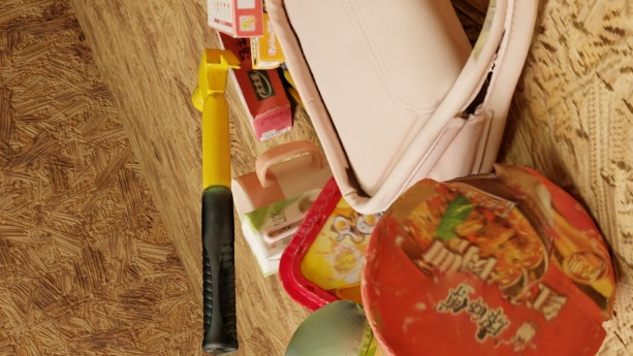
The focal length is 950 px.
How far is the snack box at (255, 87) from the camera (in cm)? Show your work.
Opposite edges: (220, 33), (266, 140)
Physical span: about 12.3 cm
Span in the image = sqrt((266 - 220)^2 + (140 - 33)^2) = 116 px
Distance = focal length * physical span / span in the image = 950 * 12.3 / 116 = 100.7 cm
